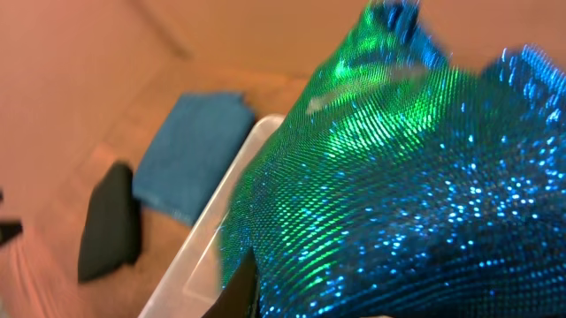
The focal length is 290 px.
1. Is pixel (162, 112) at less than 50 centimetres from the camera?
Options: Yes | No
No
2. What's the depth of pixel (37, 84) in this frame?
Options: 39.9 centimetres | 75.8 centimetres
75.8 centimetres
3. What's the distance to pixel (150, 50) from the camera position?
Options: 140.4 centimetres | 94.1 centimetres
94.1 centimetres
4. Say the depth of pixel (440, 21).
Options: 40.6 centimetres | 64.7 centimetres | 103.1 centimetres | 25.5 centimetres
40.6 centimetres
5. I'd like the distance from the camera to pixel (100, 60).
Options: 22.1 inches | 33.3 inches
33.3 inches
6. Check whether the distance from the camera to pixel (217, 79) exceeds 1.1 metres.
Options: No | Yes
No
